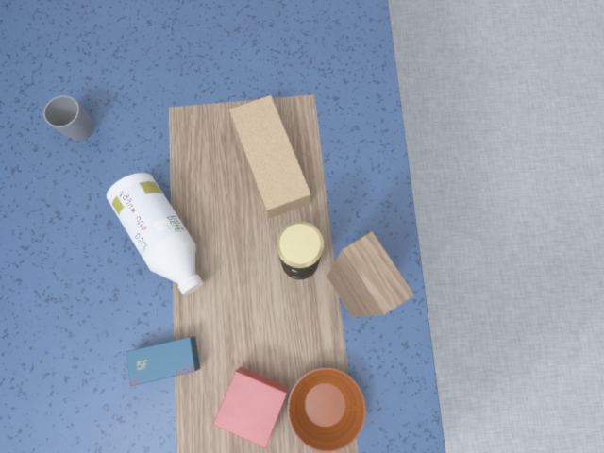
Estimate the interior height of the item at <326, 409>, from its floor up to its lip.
2.7 cm
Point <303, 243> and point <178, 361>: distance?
23.3 cm
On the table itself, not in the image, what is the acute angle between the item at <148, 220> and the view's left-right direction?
55°
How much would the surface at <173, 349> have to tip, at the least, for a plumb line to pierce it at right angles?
0°
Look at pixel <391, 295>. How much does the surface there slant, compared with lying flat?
0°
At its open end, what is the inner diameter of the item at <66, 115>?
4.6 cm
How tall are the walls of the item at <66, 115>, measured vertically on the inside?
4.8 cm
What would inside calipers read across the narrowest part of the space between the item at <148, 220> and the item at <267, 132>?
10.7 cm
